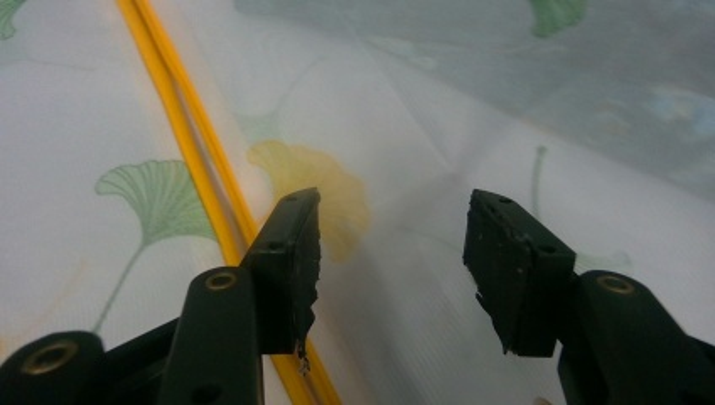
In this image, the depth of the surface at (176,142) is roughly 14.3 centimetres.
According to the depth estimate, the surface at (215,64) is 15.8 centimetres from the camera.
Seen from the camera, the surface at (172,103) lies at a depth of 14.8 centimetres.
